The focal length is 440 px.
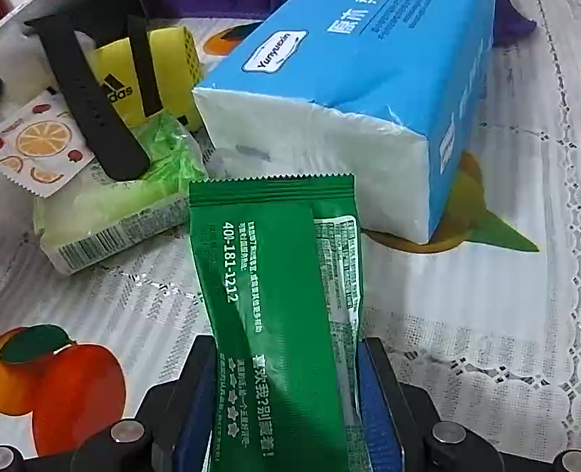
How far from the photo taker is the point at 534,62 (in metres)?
0.22

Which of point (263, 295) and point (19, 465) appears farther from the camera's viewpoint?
point (263, 295)

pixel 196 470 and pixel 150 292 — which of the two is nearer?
pixel 196 470

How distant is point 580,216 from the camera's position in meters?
0.15

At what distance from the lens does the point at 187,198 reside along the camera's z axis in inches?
6.75

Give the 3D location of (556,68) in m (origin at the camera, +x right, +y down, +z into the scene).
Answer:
(0.157, -0.099, 0.211)

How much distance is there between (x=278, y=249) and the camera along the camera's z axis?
0.434 ft

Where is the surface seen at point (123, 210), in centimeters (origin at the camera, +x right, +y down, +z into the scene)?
(-6.5, -1.0, 16.3)

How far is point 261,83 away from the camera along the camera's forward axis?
14.1cm

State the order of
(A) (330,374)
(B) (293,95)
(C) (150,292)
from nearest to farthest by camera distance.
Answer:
1. (A) (330,374)
2. (B) (293,95)
3. (C) (150,292)

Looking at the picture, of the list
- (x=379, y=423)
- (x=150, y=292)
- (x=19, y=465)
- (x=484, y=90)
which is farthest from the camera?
(x=484, y=90)

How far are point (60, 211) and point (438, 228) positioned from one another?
152 millimetres

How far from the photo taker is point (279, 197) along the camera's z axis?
0.14 metres

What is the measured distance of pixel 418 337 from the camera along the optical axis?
13.8 centimetres

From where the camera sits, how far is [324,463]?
99 mm

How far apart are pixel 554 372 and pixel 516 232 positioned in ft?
0.19

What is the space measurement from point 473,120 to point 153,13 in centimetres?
27.5

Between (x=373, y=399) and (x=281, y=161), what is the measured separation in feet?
0.31

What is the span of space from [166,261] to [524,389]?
5.59 inches

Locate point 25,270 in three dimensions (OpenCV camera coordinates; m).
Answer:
(-0.129, 0.017, 0.185)

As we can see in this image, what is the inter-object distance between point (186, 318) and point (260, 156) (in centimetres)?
6.7

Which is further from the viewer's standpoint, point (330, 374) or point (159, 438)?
point (330, 374)

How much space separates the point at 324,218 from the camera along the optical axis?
140 millimetres
